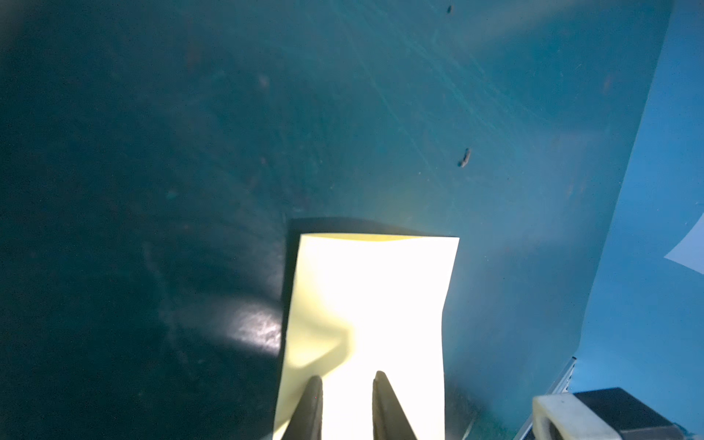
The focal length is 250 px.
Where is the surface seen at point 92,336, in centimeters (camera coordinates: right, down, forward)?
(-5.7, 2.2, 5.5)

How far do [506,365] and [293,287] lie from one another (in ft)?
0.79

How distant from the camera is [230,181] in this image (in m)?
0.07

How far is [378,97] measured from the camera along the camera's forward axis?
88 mm

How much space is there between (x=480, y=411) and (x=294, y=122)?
25.7 cm

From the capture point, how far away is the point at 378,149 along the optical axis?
93 millimetres

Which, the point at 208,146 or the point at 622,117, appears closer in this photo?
the point at 208,146

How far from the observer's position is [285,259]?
0.08 meters

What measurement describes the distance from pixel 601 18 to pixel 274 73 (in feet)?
0.98

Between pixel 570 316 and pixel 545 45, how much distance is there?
0.38 metres

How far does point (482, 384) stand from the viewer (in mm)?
201

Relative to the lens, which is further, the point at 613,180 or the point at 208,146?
the point at 613,180

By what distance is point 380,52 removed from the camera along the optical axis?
85 millimetres

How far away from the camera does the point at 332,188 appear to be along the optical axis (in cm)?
8.5

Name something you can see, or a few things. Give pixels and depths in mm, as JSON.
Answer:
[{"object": "bench", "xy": [152, 152], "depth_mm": 55}]

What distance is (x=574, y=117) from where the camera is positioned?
0.21 metres

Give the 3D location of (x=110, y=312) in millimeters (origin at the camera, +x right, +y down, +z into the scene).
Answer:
(-54, 17, 56)

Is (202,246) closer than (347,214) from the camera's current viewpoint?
Yes
